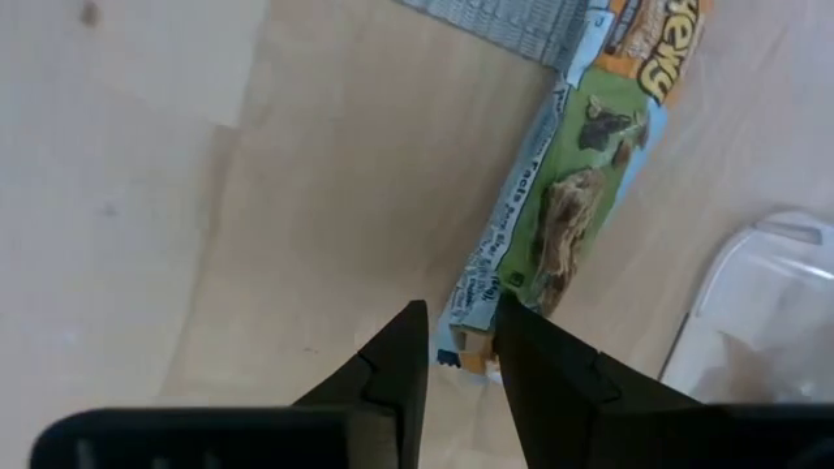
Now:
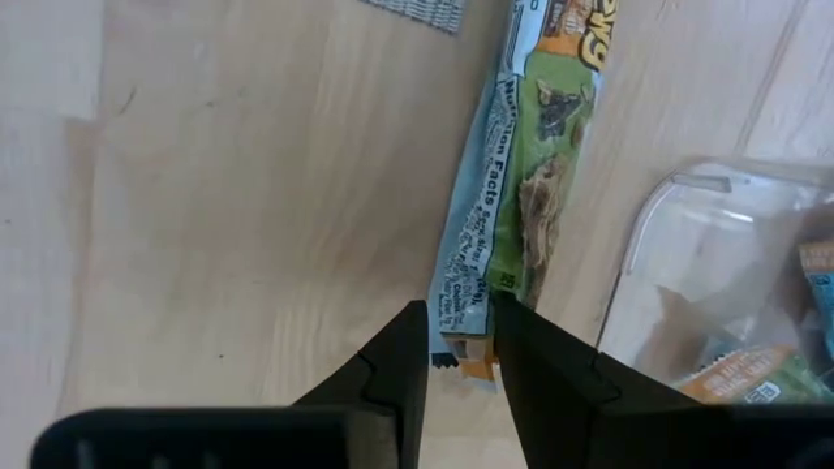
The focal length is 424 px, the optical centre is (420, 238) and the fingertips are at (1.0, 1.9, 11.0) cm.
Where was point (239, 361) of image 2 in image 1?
[323, 356]
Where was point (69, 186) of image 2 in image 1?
[206, 186]
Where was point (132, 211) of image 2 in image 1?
[251, 213]
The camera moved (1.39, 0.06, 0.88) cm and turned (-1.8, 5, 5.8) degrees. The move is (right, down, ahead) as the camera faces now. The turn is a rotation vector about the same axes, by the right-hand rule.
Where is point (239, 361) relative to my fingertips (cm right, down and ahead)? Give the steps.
In image 1: (323, 356)
Lens distortion: small
Without the rotation = (323, 356) rotated by (1.8, -5, -5.8) degrees = (296, 355)
Shift in x = 296 - 239 = 57 px
Pixels from centre = 296 - 420 = -124 px
Depth = (focal length * move right - pixels from centre * move ahead) / shift = (424 * 1.39 - (-124) * 0.88) / 57 = (589.36 - (-109.12)) / 57 = 698.48 / 57 = 12.3 cm
Right of the camera = (x - centre x) * depth / focal length = (239 - 420) * 12.3 / 424 = -5.3 cm
Down from the camera = (y - centre y) * depth / focal length = (361 - 238) * 12.3 / 424 = 3.6 cm
From the fingertips = (right, down, depth) - fingertips = (-5.3, 3.6, 12.3) - (1.0, 1.9, 11.0) = (-6.3, 1.7, 1.3) cm
Between the fingers? no
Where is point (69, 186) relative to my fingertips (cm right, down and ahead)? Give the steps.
In image 1: (206, 186)
Lens distortion: small
Without the rotation = (206, 186) rotated by (1.8, -5, -5.8) degrees = (151, 195)
Shift in x = 151 - 69 = 82 px
Pixels from centre = 151 - 420 = -269 px
Depth = (focal length * move right - pixels from centre * move ahead) / shift = (424 * 1.39 - (-269) * 0.88) / 82 = (589.36 - (-236.72)) / 82 = 826.08 / 82 = 10.1 cm
Right of the camera ≈ -8.5 cm
Down from the camera ≈ -1.3 cm
From the fingertips = (right, down, depth) - fingertips = (-8.5, -1.3, 10.1) - (1.0, 1.9, 11.0) = (-9.5, -3.2, -0.9) cm
Between the fingers? no
